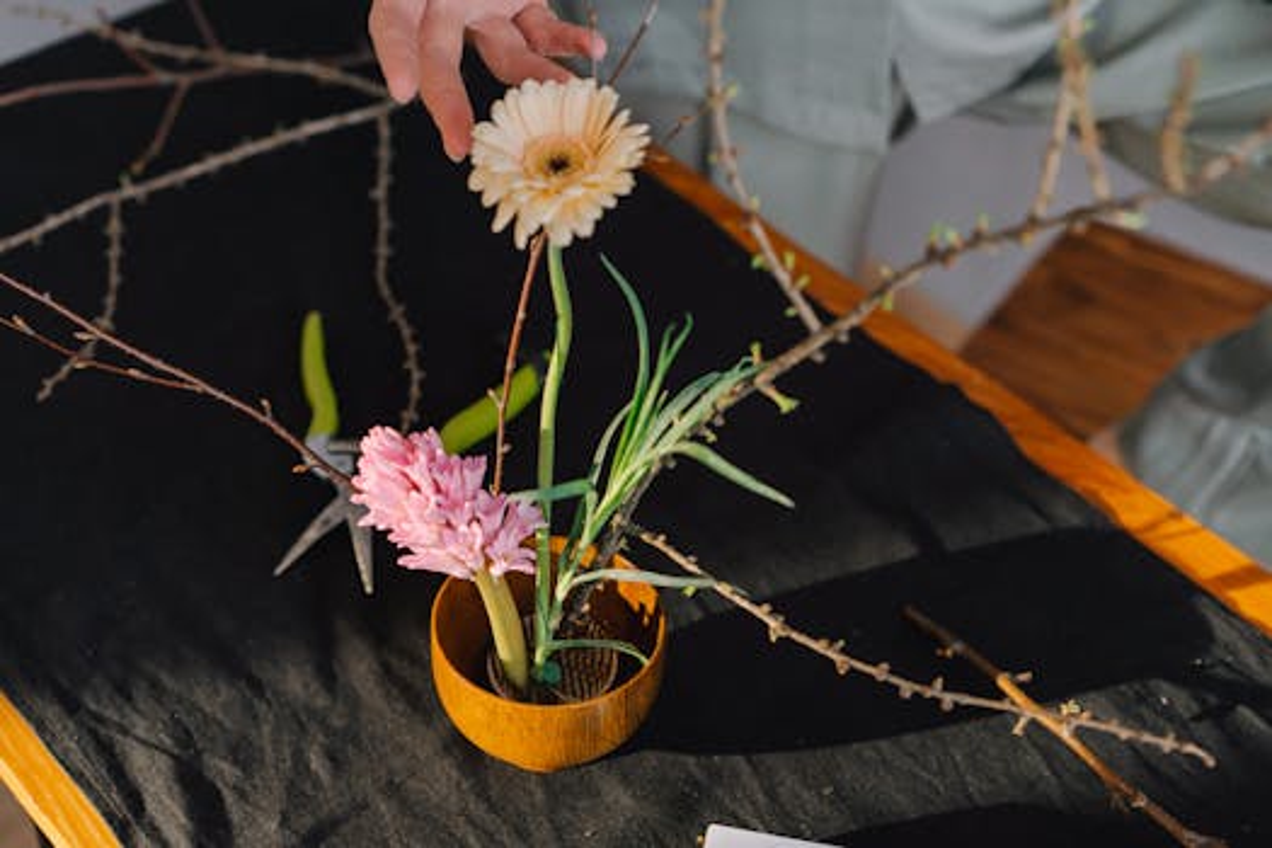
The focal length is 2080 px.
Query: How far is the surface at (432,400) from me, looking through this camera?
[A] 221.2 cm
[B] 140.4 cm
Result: [B]
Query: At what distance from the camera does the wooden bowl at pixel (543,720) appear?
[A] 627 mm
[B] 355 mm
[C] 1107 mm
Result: [C]
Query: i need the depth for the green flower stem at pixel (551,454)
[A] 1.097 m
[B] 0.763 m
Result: [A]
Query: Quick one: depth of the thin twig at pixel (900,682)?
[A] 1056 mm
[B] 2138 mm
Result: [A]
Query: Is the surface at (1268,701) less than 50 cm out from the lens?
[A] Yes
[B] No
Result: [B]
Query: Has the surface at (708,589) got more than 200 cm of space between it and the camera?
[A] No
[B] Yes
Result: [A]
